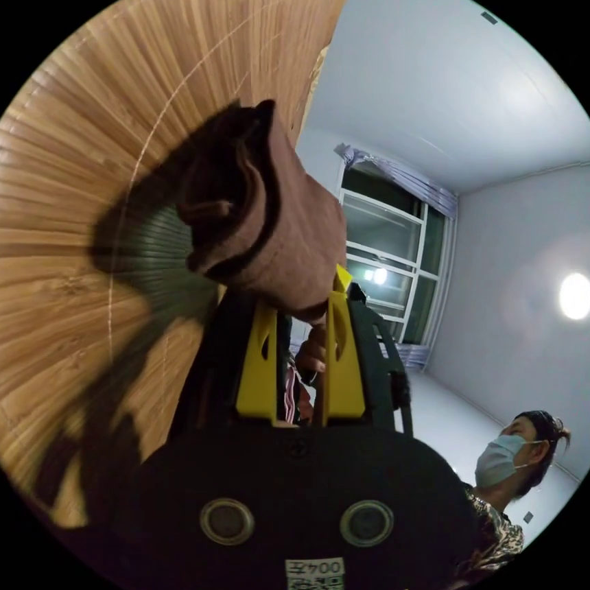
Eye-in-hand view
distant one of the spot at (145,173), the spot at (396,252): the spot at (396,252)
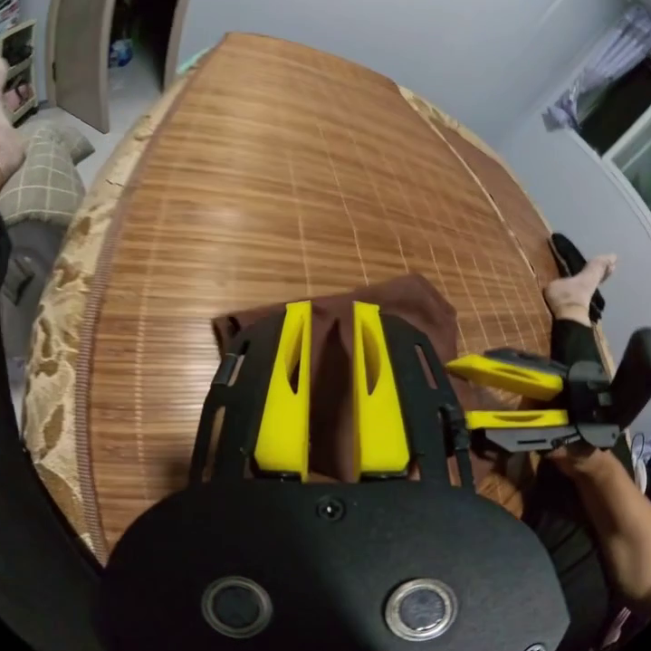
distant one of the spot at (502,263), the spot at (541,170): the spot at (541,170)
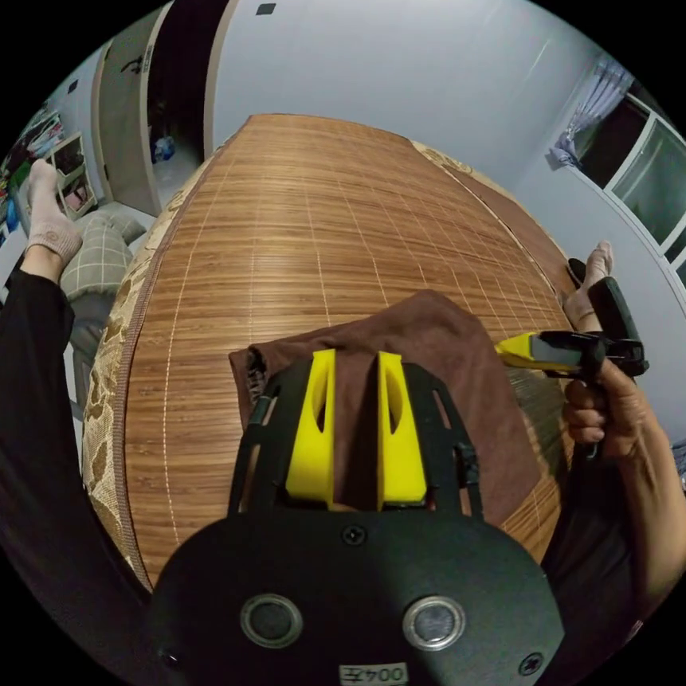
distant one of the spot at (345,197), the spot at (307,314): the spot at (345,197)
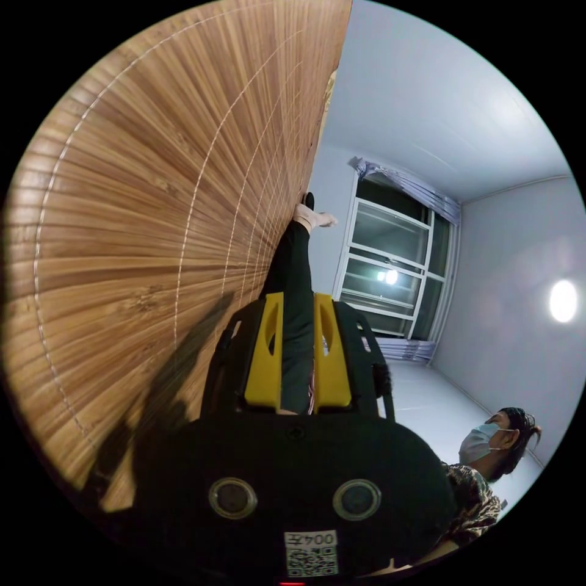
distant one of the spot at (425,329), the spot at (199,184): the spot at (425,329)
